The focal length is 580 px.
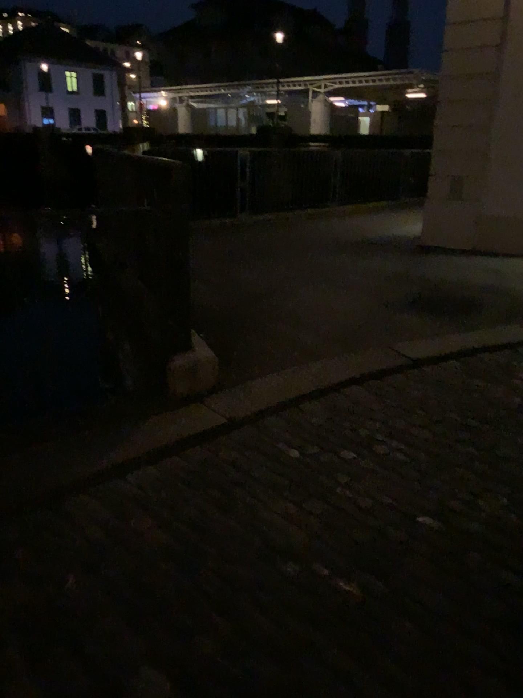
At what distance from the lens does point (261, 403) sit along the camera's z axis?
313cm

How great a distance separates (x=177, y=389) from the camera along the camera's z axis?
3156mm

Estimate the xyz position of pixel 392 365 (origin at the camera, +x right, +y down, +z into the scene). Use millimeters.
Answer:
(827, 151, 3613)

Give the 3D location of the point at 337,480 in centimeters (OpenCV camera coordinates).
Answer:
(33, 59, 244)

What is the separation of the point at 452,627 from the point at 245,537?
74 centimetres

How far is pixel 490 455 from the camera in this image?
2.58m

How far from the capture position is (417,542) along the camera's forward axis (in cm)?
202

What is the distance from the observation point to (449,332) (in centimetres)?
418

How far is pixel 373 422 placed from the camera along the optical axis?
293 centimetres

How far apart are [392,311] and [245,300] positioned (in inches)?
47.7

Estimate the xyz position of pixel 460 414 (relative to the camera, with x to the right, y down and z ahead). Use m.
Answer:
(1.04, 0.38, 2.99)

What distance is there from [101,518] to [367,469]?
3.71 feet

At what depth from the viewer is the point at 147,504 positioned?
2.28 meters

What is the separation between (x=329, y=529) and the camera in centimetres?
211

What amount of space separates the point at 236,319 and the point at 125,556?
257 centimetres

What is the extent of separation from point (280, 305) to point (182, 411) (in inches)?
75.9

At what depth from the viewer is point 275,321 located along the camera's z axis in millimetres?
4324
